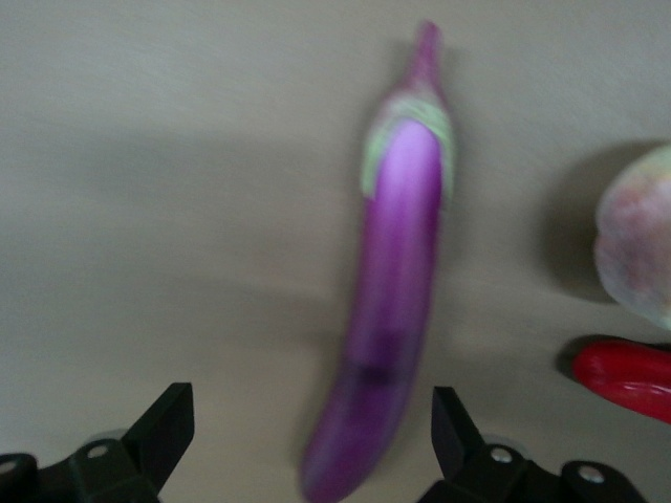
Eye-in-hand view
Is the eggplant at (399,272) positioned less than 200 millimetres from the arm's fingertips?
yes
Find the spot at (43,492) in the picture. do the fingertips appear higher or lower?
higher
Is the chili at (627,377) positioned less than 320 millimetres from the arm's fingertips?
yes
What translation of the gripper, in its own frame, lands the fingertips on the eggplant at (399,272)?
right: 37 millimetres, up: 53 millimetres and forward: 19 millimetres
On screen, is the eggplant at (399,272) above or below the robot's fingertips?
above
